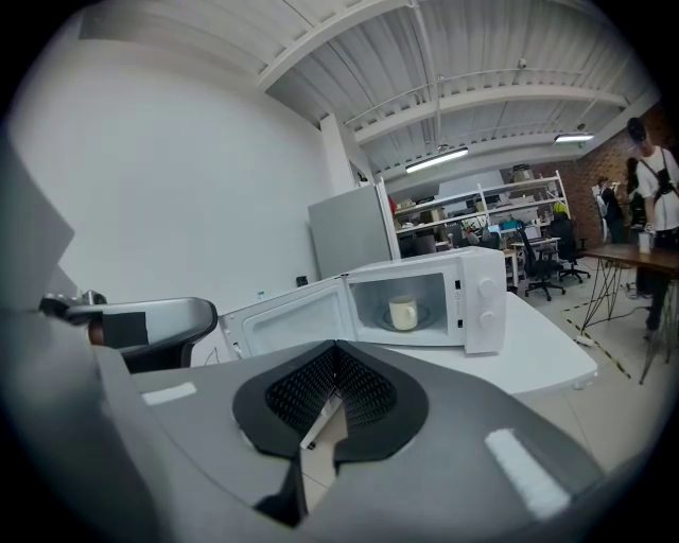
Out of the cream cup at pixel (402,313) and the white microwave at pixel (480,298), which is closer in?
Going with the white microwave.

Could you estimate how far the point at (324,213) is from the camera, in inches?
The camera is 39.3 inches from the point at (324,213).

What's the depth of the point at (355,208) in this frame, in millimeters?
Around 924 millimeters.

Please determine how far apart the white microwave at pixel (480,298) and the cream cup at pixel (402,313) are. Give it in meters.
Around 0.210 meters, point to point.

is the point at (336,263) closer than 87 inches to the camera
Yep

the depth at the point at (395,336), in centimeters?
About 42.9 centimeters.

